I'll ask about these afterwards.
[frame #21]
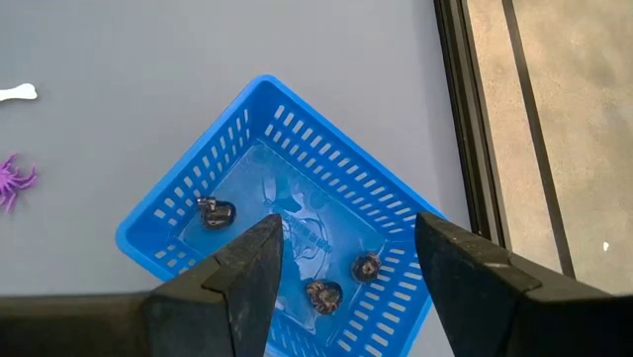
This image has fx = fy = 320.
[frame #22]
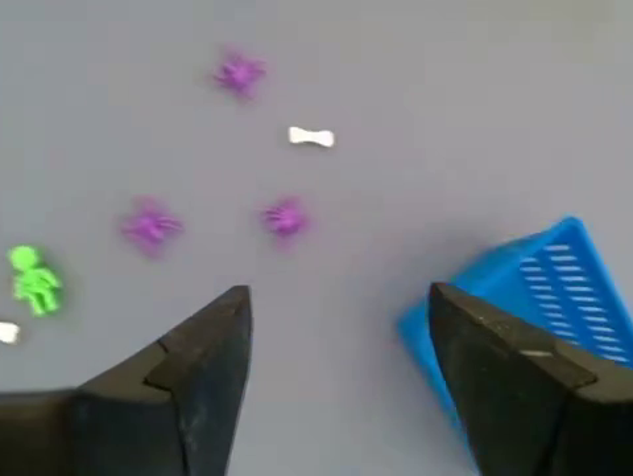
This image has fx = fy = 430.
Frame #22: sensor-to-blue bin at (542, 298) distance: 28.0 centimeters.
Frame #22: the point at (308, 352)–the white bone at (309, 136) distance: 12.4 centimeters.
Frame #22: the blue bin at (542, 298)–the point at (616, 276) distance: 7.7 centimeters.
